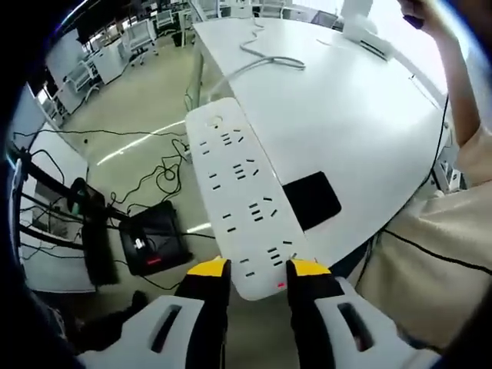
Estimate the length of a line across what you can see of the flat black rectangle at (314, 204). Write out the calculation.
True size ≈ 5.0 cm
Endpoints: (302, 177), (323, 221)
Size in the image = √((323 − 302)² + (221 − 177)²) = 49 px
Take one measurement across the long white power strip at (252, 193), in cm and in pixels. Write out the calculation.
True size ≈ 7.1 cm
Endpoints: (207, 212), (279, 183)
Size in the image = √((279 − 207)² + (212 − 183)²) = 78 px
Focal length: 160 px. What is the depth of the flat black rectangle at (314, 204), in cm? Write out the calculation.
Depth = focal length × true size / size in the image = 160 × 5.0 / 49 = 16.3 cm
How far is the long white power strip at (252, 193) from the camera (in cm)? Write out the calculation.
Depth = focal length × true size / size in the image = 160 × 7.1 / 78 = 14.6 cm
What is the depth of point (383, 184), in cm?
17.4
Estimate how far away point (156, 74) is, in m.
1.507
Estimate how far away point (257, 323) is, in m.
0.635
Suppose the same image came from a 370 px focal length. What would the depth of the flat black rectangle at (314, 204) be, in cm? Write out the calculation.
Depth = focal length × true size / size in the image = 370 × 5.0 / 49 = 37.8 cm
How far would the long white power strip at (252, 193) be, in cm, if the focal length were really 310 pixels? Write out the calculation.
Depth = focal length × true size / size in the image = 310 × 7.1 / 78 = 28.2 cm
